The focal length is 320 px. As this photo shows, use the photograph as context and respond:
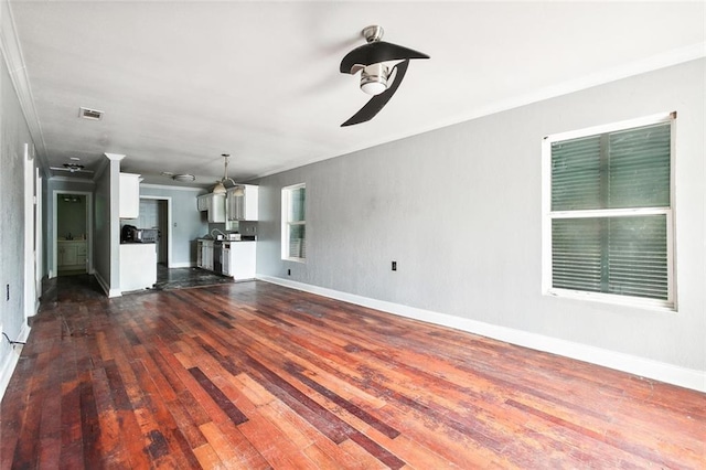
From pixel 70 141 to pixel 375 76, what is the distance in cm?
464

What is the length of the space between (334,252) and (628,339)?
3.71m

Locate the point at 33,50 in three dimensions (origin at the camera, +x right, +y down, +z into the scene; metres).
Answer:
(-2.17, -1.25, 2.20)

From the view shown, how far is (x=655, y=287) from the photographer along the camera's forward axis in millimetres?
2531

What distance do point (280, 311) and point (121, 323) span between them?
1815 millimetres

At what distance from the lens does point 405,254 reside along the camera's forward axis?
165 inches

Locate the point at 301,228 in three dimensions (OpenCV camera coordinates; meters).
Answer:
(-0.99, -0.12, 6.29)

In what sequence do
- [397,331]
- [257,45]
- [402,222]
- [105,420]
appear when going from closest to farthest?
[105,420]
[257,45]
[397,331]
[402,222]

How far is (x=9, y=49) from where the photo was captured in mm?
2168

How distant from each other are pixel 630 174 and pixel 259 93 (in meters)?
3.21

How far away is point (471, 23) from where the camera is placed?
6.47ft

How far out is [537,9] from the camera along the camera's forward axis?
1849mm

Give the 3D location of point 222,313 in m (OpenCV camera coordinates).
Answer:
(-1.71, 1.03, 4.24)

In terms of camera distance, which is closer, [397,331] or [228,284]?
[397,331]

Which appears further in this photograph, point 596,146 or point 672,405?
point 596,146

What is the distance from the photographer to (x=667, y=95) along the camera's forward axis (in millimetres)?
2402

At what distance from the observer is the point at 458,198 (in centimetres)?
364

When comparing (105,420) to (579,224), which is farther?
(579,224)

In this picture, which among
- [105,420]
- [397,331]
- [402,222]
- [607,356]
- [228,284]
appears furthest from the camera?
[228,284]

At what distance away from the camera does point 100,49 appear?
2.20 meters

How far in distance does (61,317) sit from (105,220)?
2336 mm

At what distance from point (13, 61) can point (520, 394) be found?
4245 mm

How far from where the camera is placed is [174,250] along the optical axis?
362 inches
